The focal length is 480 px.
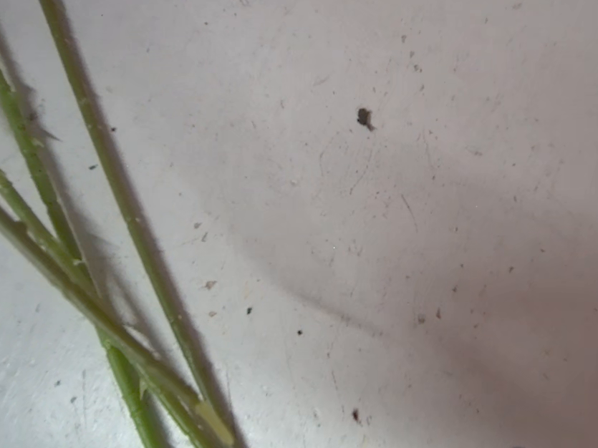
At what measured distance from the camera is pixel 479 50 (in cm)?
16.7

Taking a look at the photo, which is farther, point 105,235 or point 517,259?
point 105,235

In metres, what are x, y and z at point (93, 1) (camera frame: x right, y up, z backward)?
(-0.077, 0.081, -0.199)

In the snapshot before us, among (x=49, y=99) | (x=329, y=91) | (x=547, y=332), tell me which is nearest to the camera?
(x=547, y=332)

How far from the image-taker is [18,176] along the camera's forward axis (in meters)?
0.198

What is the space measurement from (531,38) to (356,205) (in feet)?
0.286

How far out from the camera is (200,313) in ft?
0.592

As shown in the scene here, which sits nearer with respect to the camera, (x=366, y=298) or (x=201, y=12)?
(x=366, y=298)

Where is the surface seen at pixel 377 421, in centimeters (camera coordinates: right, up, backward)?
(2.8, -6.3, -16.5)

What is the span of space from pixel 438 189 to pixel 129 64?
0.124 meters

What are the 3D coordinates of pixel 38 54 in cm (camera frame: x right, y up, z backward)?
(-9.7, 6.1, -20.1)

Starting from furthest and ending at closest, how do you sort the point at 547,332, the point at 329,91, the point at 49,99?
the point at 49,99 → the point at 329,91 → the point at 547,332

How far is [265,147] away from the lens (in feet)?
0.592

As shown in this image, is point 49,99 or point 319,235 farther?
point 49,99

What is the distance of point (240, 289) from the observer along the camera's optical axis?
178 mm

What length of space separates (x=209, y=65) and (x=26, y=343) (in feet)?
0.374

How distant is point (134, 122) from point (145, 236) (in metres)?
0.040

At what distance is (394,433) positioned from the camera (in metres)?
0.163

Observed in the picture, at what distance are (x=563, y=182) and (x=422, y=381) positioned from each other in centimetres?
8.2

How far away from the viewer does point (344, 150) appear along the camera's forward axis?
174 mm

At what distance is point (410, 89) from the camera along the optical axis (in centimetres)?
17.1

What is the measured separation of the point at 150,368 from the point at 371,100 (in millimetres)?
116

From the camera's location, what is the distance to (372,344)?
0.167 m
